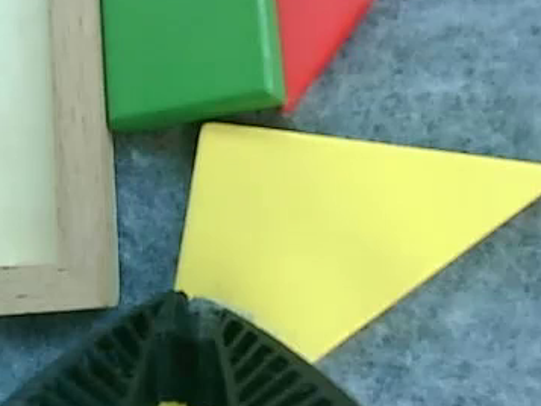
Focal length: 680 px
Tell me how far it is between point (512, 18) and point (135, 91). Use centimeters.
7.6 centimeters
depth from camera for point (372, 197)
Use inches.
4.9 inches
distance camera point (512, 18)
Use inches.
5.4 inches
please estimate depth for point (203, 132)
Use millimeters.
132 millimeters
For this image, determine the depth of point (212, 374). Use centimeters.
11.0 centimeters
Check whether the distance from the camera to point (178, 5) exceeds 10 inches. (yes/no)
No
